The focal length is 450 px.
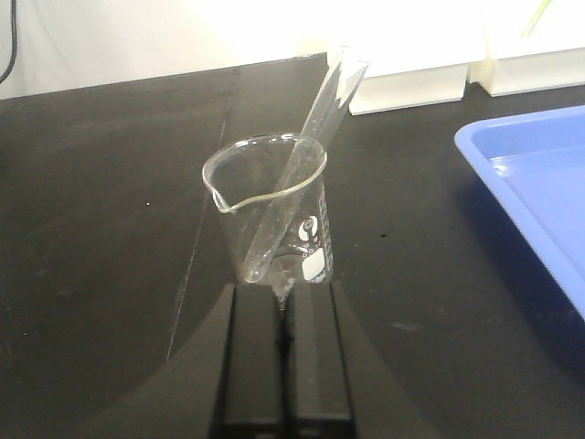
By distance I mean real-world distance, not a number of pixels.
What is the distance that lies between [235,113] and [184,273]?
0.296 metres

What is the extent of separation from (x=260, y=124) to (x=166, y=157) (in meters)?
0.120

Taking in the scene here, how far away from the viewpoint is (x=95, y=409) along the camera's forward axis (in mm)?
267

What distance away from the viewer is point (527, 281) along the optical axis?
0.953ft

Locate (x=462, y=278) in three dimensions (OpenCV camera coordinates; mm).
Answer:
(122, 49, 301)

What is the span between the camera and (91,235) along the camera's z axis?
0.413 m

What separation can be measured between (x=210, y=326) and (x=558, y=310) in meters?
0.254

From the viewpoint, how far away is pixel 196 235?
38.8 cm

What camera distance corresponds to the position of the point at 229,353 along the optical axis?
0.087 meters

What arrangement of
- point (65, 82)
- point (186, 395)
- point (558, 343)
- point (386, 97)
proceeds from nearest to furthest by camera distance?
point (186, 395) < point (558, 343) < point (386, 97) < point (65, 82)

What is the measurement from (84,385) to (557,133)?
41.7 cm

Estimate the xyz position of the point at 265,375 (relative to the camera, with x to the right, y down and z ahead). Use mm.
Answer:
(-2, 31, 83)

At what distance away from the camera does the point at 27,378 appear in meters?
0.293

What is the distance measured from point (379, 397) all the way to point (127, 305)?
0.291m

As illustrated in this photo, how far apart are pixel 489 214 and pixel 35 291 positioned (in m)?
0.361

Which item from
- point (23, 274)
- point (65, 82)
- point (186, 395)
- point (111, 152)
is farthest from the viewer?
point (65, 82)

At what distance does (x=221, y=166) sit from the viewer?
0.291 metres

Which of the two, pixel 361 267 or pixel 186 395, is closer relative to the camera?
pixel 186 395

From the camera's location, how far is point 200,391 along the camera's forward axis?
0.072m

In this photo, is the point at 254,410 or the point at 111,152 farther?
the point at 111,152

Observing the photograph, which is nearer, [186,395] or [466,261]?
[186,395]

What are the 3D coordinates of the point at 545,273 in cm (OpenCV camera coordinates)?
(17.2, 4.4, 29.4)

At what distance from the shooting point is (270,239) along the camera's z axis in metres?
0.267
